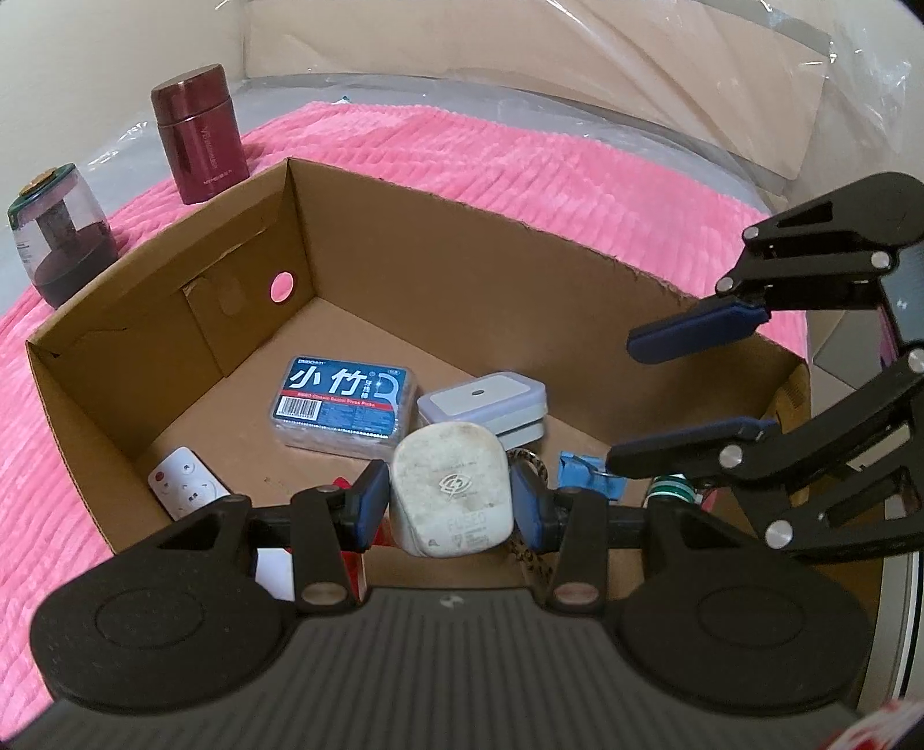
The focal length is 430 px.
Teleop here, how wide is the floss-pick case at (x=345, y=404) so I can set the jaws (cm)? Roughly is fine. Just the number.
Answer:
6
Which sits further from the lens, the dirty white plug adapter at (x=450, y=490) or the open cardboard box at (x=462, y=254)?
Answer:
open cardboard box
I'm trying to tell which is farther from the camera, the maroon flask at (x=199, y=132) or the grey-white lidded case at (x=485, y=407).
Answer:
maroon flask
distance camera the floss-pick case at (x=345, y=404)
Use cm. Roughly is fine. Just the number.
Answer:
25
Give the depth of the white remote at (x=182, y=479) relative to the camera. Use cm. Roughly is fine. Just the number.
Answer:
23
